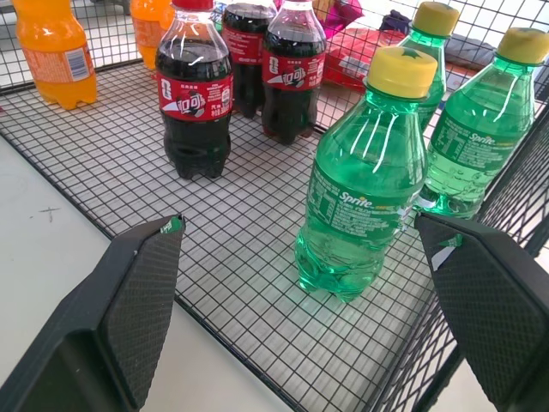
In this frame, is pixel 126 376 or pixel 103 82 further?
pixel 103 82

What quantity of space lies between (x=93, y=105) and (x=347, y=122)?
36.1 cm

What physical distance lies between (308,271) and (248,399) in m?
0.089

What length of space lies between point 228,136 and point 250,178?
5.0 cm

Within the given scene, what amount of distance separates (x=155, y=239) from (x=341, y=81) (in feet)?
1.547

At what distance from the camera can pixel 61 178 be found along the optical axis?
1.023ft

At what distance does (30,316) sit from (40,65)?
0.857 feet

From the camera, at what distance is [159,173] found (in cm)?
33.2

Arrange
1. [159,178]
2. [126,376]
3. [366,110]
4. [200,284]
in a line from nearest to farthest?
1. [126,376]
2. [366,110]
3. [200,284]
4. [159,178]

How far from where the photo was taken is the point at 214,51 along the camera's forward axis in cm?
25.6

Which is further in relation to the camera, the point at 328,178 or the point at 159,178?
the point at 159,178

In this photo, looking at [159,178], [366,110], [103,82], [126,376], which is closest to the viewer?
[126,376]

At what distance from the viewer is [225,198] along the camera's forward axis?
31.8cm

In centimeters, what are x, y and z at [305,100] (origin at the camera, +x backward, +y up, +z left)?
(-34.6, 10.7, -3.6)

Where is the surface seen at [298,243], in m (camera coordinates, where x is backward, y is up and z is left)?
(-0.249, -0.028, -0.020)

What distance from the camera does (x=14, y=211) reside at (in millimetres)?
277

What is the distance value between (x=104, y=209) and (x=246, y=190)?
128 mm

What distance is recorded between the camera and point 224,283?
0.249m

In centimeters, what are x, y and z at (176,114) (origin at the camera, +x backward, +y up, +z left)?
(-27.2, 7.3, 7.6)

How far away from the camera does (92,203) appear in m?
0.293

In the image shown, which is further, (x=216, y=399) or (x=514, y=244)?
(x=216, y=399)

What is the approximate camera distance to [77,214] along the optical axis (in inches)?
11.12

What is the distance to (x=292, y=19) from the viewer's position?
303 mm
